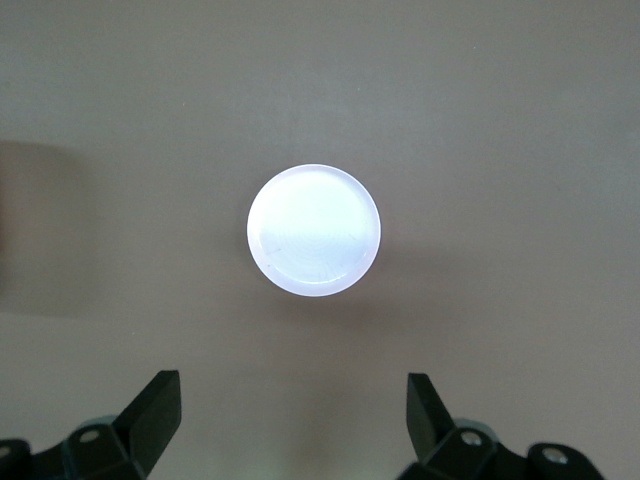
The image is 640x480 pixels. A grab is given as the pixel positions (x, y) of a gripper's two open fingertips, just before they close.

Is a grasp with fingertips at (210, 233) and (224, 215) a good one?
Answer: No

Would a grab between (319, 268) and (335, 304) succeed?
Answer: Yes

